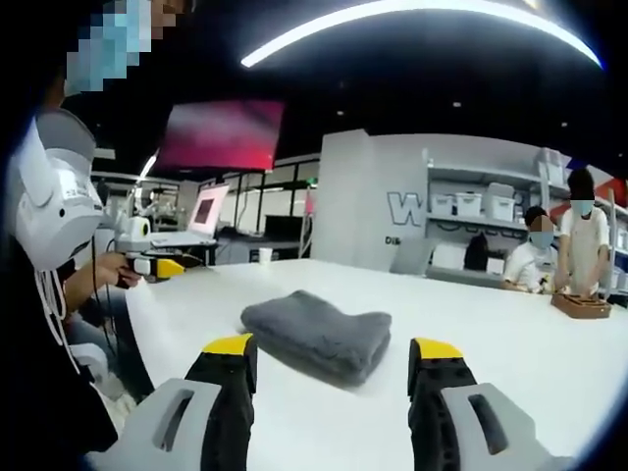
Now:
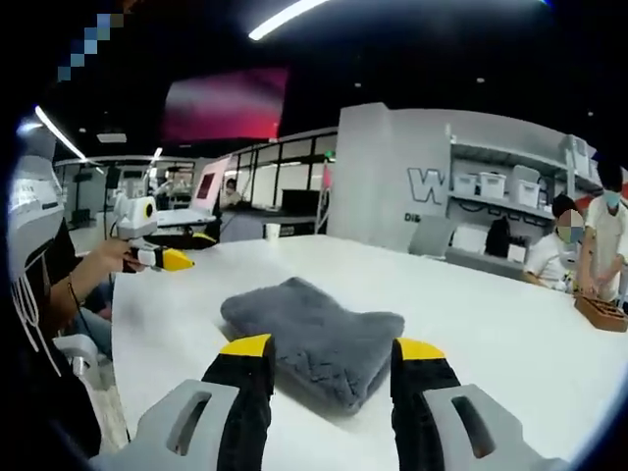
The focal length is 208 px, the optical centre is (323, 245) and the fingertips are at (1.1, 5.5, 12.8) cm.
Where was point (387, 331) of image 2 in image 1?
[380, 324]
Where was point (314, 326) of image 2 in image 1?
[323, 323]
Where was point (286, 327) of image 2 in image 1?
[299, 325]
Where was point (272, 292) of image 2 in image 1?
[283, 302]
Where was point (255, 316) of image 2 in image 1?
[275, 318]
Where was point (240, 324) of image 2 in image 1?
[262, 326]
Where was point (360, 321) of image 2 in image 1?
[357, 319]
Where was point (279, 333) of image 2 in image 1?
[294, 329]
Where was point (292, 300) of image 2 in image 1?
[301, 307]
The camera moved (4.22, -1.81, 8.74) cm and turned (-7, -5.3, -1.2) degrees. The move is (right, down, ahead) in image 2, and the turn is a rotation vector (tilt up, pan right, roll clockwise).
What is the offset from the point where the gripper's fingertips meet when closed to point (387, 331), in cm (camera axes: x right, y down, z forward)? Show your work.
In image 1: (380, 324)
Lens distortion: small
With the camera's turn undone = (380, 324) rotated by (7, 5.3, 1.2) degrees = (397, 299)
Shift in y = 299 - 331 = -32 px
Pixels from centre = 299 - 245 = 54 px
Depth = (focal length * move down - pixels from centre * move ahead) / shift = (208 * (-1.81) - 54 * 8.74) / (-32) = (-376.48 - 471.96) / (-32) = -848.44 / (-32) = 26.5 cm
Right of the camera: about 9.0 cm
Down from the camera: about 12.0 cm
Offset = (right, down, depth) - fingertips = (9.0, 12.0, 26.5) - (1.1, 5.5, 12.8) = (7.9, 6.5, 13.7) cm
Would the fingertips close on that exact spot? no
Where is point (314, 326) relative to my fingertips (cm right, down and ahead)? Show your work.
In image 1: (323, 323)
Lens distortion: small
With the camera's turn undone = (323, 323) rotated by (7, 5.3, 1.2) degrees = (341, 296)
Shift in y = 296 - 326 = -30 px
Pixels from centre = 296 - 245 = 51 px
Depth = (focal length * move down - pixels from centre * move ahead) / shift = (208 * (-1.81) - 51 * 8.74) / (-30) = (-376.48 - 445.74) / (-30) = -822.22 / (-30) = 27.4 cm
Right of the camera: about -1.3 cm
Down from the camera: about 11.2 cm
Offset = (right, down, depth) - fingertips = (-1.3, 11.2, 27.4) - (1.1, 5.5, 12.8) = (-2.4, 5.7, 14.6) cm
Would the fingertips close on that exact spot? no
